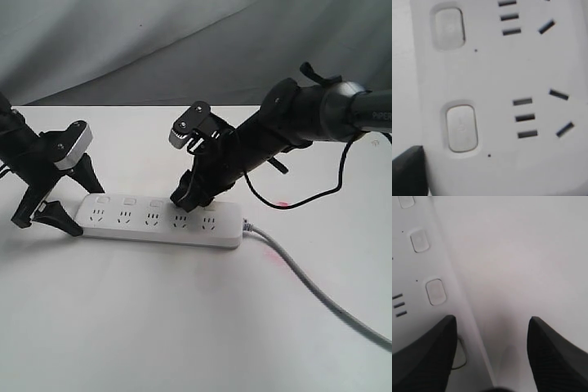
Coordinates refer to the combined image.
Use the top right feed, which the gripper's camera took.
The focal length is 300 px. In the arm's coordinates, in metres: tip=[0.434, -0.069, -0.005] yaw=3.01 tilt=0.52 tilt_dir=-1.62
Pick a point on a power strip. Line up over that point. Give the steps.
Power strip: at (510, 167)
Where the gripper would land: (518, 179)
Error right in the image ~ -0.003 m
Error up in the image ~ 0.006 m
Image right, in the arm's axes = (cos(yaw), sin(yaw)) = (cos(3.01), sin(3.01)) = (-0.991, 0.131)
Image up, in the arm's axes = (-sin(yaw), cos(yaw)) = (-0.131, -0.991)
Move = error right * image right + error up * image up = -0.003 * (-0.991, 0.131) + 0.006 * (-0.131, -0.991) = (0.002, -0.006) m
New position = tip + move = (0.434, -0.069) + (0.002, -0.006) = (0.436, -0.075) m
Distance to move = sqrt(0.002**2 + (-0.006)**2) = 0.006 m
Lined up already (within 0.02 m)? 0.006 < 0.02, so yes
